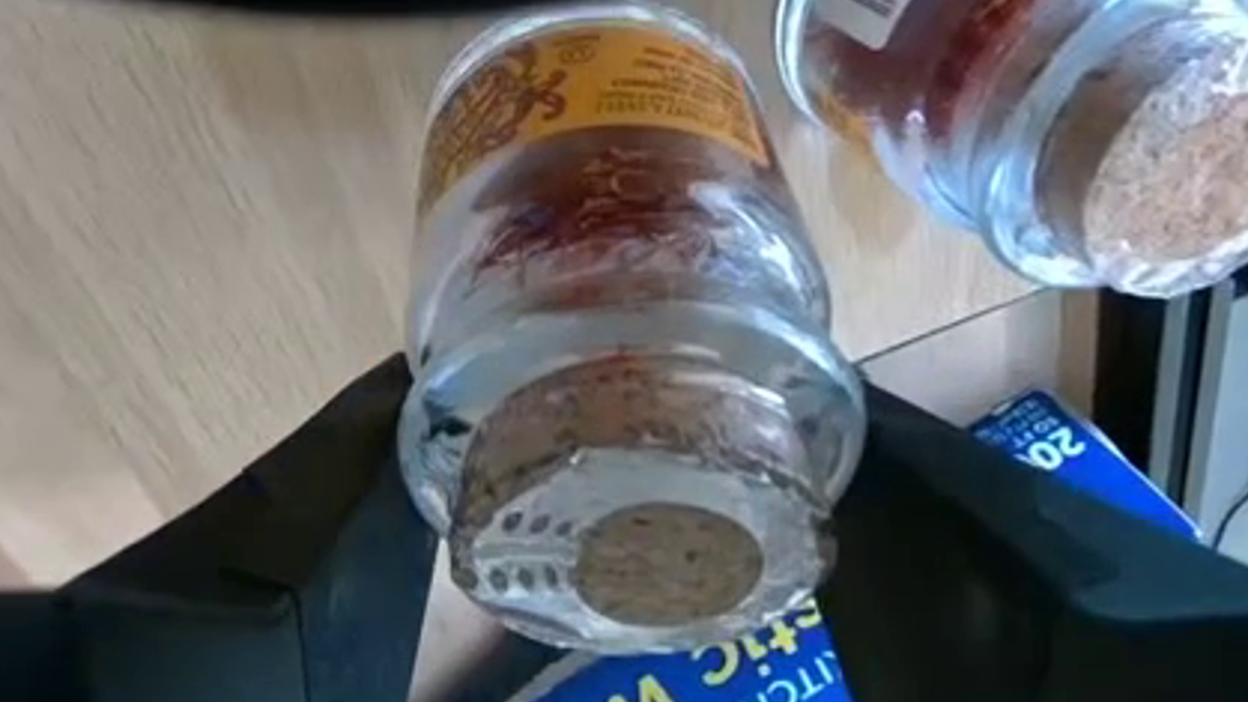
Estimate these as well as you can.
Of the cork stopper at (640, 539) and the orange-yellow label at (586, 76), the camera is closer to the cork stopper.
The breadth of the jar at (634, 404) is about 0.035 m.
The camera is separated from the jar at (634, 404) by 0.069 m.
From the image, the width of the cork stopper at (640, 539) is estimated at 0.026 m.
